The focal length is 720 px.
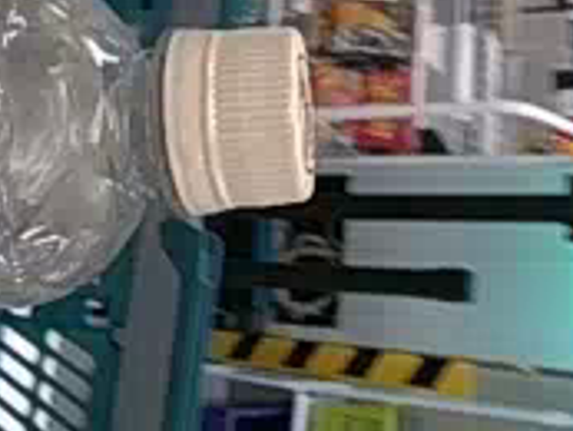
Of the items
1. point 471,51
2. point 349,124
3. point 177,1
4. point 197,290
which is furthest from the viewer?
point 471,51

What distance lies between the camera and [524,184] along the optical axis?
75.57 inches

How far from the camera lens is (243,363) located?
2334 millimetres

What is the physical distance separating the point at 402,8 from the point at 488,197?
16.59 inches

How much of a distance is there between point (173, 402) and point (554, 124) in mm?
907

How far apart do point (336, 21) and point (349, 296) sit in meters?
1.001

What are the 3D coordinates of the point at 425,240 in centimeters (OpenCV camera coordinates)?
(39.2, 6.5, 212.3)

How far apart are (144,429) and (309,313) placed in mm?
1940

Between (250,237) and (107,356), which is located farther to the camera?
(250,237)

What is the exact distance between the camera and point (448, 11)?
1321mm

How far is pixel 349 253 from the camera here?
2.229 metres

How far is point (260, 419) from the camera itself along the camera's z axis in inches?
73.09

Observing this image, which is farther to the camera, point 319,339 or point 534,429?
point 319,339

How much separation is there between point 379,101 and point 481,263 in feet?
2.718

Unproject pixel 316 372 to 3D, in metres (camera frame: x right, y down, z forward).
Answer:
(0.082, 0.462, 2.218)

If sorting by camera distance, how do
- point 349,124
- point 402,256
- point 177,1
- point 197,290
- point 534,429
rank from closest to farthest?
point 197,290 < point 177,1 < point 349,124 < point 534,429 < point 402,256

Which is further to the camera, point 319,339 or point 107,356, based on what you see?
point 319,339

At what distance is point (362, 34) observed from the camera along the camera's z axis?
1418mm

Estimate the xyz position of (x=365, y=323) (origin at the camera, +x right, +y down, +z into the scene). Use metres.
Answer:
(0.225, 0.308, 2.175)

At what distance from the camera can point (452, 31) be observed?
1341mm

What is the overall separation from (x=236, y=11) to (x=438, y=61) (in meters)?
0.951

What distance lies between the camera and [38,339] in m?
0.376

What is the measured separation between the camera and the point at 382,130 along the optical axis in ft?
4.545
